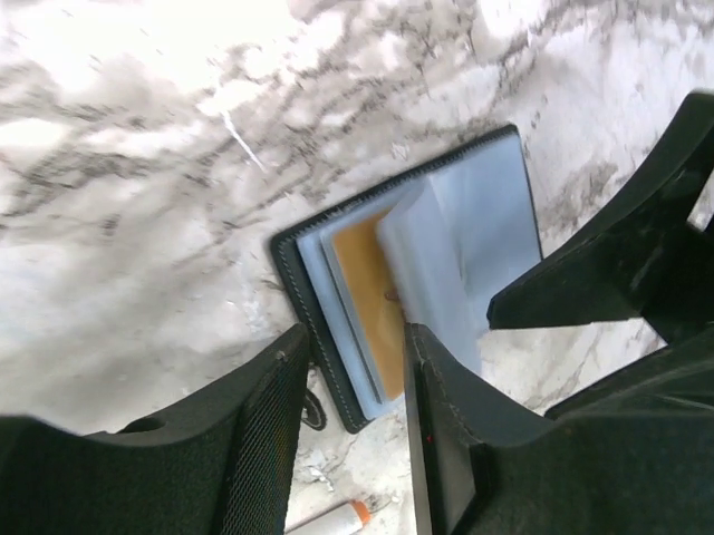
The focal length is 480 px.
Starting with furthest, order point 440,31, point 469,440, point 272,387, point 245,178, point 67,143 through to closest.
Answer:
1. point 440,31
2. point 245,178
3. point 67,143
4. point 272,387
5. point 469,440

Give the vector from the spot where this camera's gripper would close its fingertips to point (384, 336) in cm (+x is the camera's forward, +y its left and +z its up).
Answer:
(7.5, -1.3, -1.1)

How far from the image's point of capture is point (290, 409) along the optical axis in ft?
0.399

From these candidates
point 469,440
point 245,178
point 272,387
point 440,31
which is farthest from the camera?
point 440,31

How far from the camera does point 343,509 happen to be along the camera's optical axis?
231 millimetres

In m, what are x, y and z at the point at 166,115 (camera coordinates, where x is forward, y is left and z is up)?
(0.174, 0.067, 0.054)

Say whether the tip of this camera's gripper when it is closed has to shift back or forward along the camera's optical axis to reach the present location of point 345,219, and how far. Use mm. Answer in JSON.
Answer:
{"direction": "forward", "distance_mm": 59}

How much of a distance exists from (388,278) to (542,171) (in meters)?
0.144

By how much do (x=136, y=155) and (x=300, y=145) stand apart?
0.064 m

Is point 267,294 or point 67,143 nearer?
point 67,143

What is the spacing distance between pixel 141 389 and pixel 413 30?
19.8cm

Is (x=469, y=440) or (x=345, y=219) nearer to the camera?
(x=469, y=440)

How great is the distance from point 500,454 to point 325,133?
0.184 meters

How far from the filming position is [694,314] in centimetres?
19.2

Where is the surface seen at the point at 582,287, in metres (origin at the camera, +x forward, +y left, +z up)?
(0.201, -0.096, -0.008)

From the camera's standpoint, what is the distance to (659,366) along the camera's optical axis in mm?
140

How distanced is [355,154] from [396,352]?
94 millimetres

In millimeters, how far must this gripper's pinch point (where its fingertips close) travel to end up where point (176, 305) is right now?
74

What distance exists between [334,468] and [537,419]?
176 mm

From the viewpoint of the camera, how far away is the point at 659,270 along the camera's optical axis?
0.202 metres

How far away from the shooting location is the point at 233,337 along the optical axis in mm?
196

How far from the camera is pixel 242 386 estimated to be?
0.094 m

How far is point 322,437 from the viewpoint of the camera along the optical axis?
0.225 meters

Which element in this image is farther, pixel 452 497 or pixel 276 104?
pixel 276 104

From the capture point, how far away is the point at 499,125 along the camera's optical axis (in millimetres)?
272

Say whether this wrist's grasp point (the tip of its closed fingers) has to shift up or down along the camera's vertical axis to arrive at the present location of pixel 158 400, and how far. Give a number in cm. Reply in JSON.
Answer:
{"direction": "down", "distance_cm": 2.9}

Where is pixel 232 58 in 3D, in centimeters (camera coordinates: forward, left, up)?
(18.5, 4.7, 7.9)
